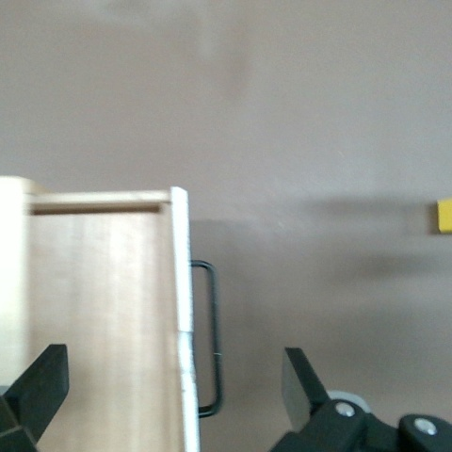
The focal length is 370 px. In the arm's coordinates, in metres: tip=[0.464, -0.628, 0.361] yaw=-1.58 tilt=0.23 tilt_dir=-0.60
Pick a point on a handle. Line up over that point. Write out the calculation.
Handle: at (209, 410)
Spot straight below the gripper: (164, 314)
Gap right in the picture ≈ 0.066 m
Gap up in the picture ≈ -0.161 m
Picture right, in the arm's axes = (cos(yaw), sin(yaw)) = (cos(-1.58), sin(-1.58)) = (-0.009, -1.000)
Picture up, in the arm's axes = (-sin(yaw), cos(yaw)) = (1.000, -0.009)
Move = gap right × picture right + gap up × picture up = 0.066 × (-0.009, -1.000) + (-0.161) × (1.000, -0.009) = (-0.162, -0.065) m
Goal = tip + move = (0.464, -0.628) + (-0.162, -0.065) = (0.302, -0.693) m
Distance to move = √((-0.162)² + (-0.065)²) = 0.175 m
Lined up before moving (within 0.02 m)? 0.175 ≥ 0.02, so no
